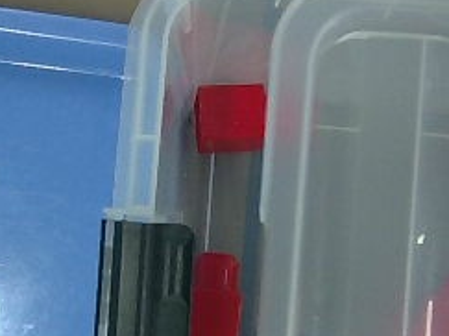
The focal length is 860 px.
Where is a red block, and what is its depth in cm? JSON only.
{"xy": [228, 109], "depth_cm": 45.9}
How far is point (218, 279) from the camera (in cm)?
46.2
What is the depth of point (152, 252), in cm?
32.3
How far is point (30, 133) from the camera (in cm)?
49.5
